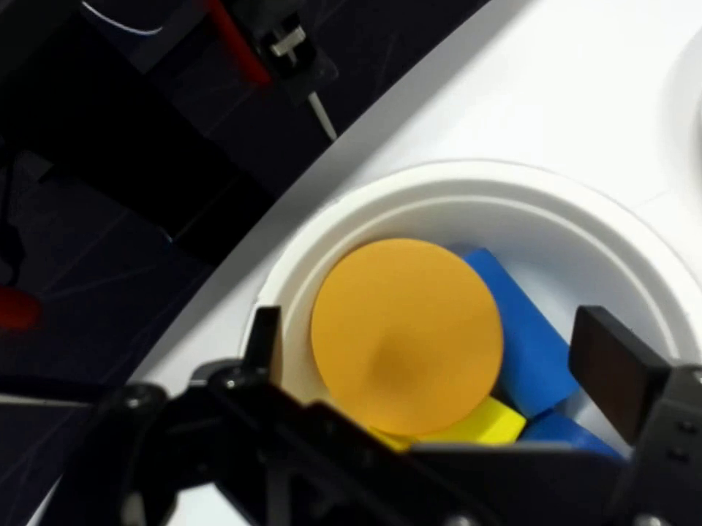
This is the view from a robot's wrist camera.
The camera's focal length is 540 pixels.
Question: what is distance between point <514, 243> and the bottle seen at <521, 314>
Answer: No bottle in this image.

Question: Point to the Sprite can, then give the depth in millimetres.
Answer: No Sprite can visible.

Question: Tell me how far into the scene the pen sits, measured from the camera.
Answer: Pen not visible.

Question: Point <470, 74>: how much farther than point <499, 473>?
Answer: 186 mm.

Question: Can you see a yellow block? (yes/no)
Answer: Yes.

